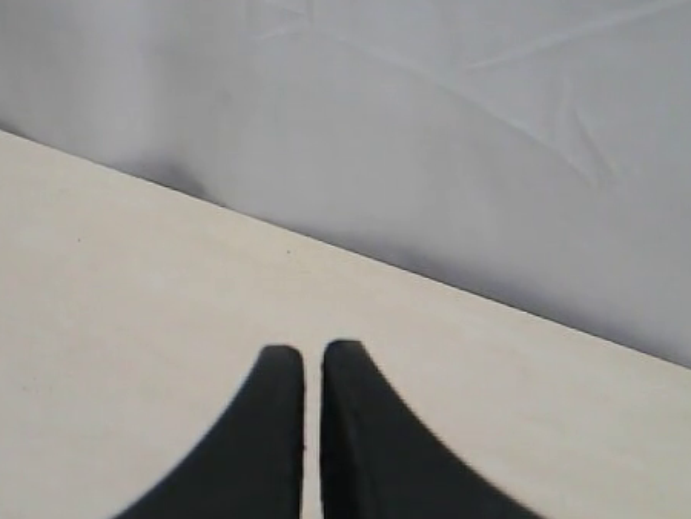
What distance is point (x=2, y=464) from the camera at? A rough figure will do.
42 cm.

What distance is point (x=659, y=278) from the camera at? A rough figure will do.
60 cm.

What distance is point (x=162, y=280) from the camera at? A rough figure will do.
55 cm.

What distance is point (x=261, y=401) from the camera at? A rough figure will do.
9 cm.

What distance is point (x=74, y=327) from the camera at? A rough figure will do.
50 cm.

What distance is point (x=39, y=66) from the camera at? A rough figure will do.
59 cm.

